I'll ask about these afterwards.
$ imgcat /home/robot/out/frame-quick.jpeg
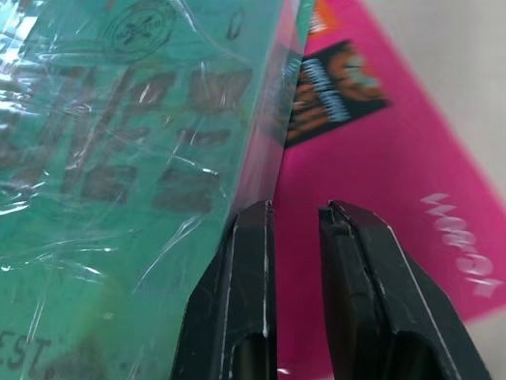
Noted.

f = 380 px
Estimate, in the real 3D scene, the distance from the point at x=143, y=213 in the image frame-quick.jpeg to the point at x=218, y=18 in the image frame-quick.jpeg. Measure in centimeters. Straight line: 6.5 centimeters.
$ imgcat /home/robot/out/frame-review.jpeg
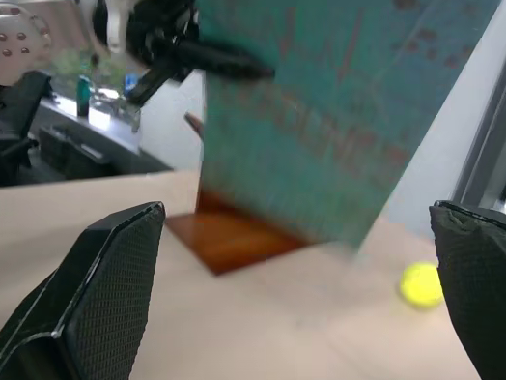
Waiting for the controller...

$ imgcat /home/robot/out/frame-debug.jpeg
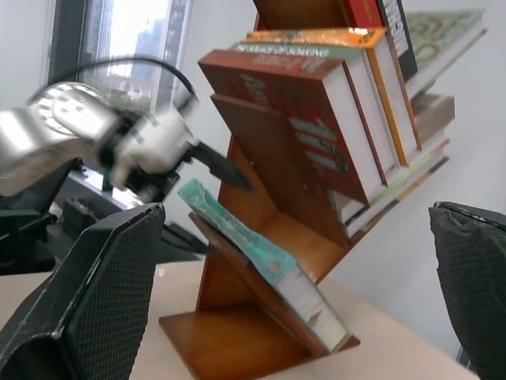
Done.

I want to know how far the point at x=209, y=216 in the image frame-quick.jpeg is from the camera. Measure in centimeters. The depth is 9.7 centimeters.
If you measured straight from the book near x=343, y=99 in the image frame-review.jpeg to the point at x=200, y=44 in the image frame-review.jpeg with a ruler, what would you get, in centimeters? The distance is about 11.6 centimeters.
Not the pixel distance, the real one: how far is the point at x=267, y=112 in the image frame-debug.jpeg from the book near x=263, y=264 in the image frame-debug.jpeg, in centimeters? Somewhere around 16.4 centimeters.
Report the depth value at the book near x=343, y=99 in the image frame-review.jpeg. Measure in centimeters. About 28.7 centimeters from the camera.
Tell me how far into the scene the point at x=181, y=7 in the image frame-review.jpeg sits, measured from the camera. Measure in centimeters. Close to 28.3 centimeters.
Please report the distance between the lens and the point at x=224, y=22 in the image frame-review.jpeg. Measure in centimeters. Roughly 27.4 centimeters.
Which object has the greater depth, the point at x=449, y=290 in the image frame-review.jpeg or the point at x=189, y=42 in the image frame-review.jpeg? The farther one is the point at x=189, y=42 in the image frame-review.jpeg.
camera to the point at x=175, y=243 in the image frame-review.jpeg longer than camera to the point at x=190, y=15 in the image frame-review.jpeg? Yes.
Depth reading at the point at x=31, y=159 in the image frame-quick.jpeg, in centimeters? Maybe 12.1 centimeters.
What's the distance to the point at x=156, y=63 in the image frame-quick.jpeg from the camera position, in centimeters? Roughly 12.1 centimeters.
